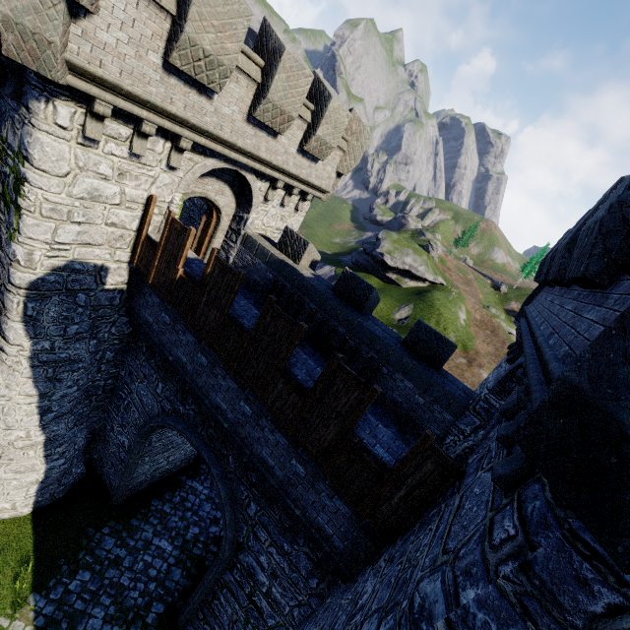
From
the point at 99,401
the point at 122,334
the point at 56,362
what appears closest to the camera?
the point at 56,362

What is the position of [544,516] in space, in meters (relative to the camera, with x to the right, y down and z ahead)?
(1.81, 1.59, 2.48)

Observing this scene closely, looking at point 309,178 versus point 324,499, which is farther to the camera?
point 309,178

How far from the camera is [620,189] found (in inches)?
137

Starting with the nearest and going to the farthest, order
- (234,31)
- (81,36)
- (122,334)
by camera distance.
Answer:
(81,36) < (234,31) < (122,334)

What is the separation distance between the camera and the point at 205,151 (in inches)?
364

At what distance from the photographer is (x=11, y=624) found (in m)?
9.23

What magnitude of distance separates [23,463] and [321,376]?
37.2 feet

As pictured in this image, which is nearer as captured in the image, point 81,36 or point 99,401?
point 81,36

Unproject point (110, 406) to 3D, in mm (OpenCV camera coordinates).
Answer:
(-8100, 3611, 12492)

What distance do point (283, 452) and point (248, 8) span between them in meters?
9.94

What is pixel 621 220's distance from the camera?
3.22 m

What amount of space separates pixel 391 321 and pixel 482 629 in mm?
41515

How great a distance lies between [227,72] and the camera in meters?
7.46

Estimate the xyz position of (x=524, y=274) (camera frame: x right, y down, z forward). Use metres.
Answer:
(42.75, -8.35, 64.38)

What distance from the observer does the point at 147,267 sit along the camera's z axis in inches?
358

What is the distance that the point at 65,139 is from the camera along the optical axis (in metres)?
6.81

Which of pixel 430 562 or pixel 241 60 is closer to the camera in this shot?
pixel 430 562

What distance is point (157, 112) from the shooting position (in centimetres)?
740

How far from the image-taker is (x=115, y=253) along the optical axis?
30.0 ft

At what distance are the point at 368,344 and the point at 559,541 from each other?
7535 millimetres

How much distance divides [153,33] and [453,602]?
1014cm

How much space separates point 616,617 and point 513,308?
68456 mm
